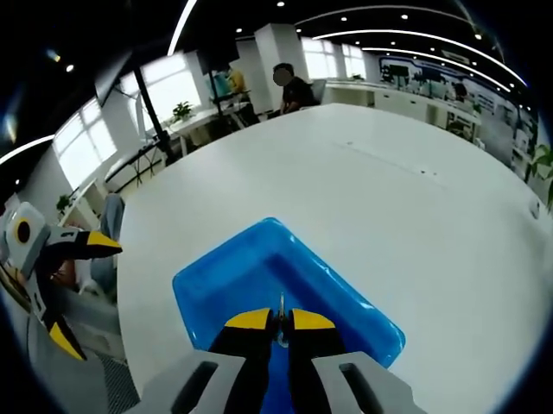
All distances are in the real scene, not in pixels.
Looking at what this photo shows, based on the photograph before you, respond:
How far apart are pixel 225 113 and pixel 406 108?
2172 mm

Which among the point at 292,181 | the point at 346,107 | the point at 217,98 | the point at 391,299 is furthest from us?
the point at 217,98

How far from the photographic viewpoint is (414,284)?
15.0 cm

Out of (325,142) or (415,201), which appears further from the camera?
(325,142)

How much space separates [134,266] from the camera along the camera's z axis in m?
0.243

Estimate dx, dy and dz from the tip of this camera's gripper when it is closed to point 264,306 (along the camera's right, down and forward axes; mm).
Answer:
(-18, 25, 44)

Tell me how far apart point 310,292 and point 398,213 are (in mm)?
175

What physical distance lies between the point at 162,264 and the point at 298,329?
9.86 inches

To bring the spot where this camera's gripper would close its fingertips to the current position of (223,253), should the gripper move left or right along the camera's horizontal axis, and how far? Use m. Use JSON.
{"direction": "left", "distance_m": 0.058}

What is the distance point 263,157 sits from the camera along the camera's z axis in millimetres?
432

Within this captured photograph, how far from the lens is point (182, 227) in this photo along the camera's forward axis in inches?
11.49

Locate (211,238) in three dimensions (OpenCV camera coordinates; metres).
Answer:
(-0.101, 0.027, 0.258)

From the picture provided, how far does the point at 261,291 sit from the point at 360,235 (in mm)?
138

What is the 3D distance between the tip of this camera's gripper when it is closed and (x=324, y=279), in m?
0.038

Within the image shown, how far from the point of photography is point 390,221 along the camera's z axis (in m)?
0.220

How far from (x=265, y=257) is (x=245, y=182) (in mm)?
199

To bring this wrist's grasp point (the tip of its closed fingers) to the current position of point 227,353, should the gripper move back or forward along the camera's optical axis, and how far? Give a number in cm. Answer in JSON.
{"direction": "back", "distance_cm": 7.0}

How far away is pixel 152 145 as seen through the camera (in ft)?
1.904

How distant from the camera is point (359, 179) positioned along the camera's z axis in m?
0.298

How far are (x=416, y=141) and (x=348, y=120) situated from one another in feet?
0.902

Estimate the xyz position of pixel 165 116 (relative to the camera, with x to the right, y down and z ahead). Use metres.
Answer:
(-2.357, -2.163, 2.804)

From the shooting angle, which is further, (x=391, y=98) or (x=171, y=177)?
(x=391, y=98)

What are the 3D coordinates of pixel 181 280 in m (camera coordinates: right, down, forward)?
(-0.092, 0.057, 0.150)

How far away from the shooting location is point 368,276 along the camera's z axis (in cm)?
17.3

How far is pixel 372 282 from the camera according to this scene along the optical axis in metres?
0.167

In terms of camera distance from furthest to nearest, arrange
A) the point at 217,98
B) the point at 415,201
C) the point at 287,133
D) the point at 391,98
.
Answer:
the point at 391,98 → the point at 217,98 → the point at 287,133 → the point at 415,201

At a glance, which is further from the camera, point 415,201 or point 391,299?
point 415,201
